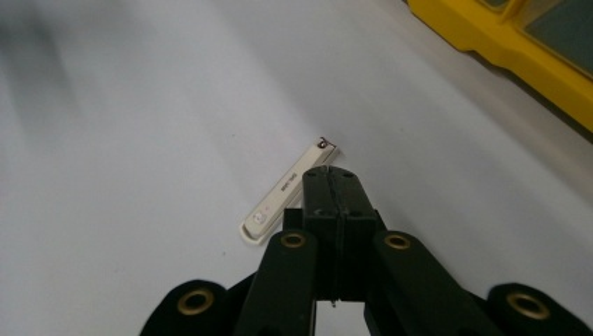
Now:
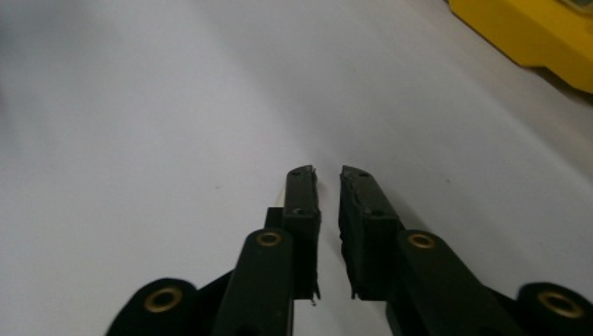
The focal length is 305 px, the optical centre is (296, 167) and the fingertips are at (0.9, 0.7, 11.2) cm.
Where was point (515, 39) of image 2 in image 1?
[453, 31]
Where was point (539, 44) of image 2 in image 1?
[468, 33]
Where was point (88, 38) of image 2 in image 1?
[131, 31]
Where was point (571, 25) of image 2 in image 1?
[487, 20]
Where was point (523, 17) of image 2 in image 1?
[456, 14]
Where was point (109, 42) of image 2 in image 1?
[148, 35]
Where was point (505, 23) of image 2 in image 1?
[445, 18]
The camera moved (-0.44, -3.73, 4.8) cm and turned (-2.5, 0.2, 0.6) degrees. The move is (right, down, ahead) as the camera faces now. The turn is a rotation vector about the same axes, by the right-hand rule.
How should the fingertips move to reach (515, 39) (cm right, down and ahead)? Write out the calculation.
In image 1: (453, 31)
Lens distortion: small
Without the rotation = (453, 31) rotated by (2.5, -0.2, -0.6) degrees = (453, 13)
Parallax in x = 453 - 515 = -62 px
Pixels from centre = 453 - 296 = 157 px
Depth = (focal length * move right - pixels from centre * move ahead) / parallax = (305 * (-0.44) - 157 * 4.8) / (-62) = (-134.2 - 753.6) / (-62) = -887.8 / (-62) = 14.3 cm
Right of the camera ≈ 10.4 cm
Down from the camera ≈ -6.1 cm
From the fingertips = (right, down, depth) - fingertips = (10.4, -6.1, 14.3) - (0.9, 0.7, 11.2) = (9.5, -6.8, 3.1) cm
Between the fingers? no
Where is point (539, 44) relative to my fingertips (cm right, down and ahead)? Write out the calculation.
In image 1: (468, 33)
Lens distortion: small
Without the rotation = (468, 33) rotated by (2.5, -0.2, -0.6) degrees = (469, 15)
Parallax in x = 469 - 539 = -70 px
Pixels from centre = 469 - 296 = 173 px
Depth = (focal length * move right - pixels from centre * move ahead) / parallax = (305 * (-0.44) - 173 * 4.8) / (-70) = (-134.2 - 830.4) / (-70) = -964.6 / (-70) = 13.8 cm
Right of the camera ≈ 11.1 cm
Down from the camera ≈ -5.7 cm
From the fingertips = (right, down, depth) - fingertips = (11.1, -5.7, 13.8) - (0.9, 0.7, 11.2) = (10.2, -6.4, 2.6) cm
Between the fingers? no
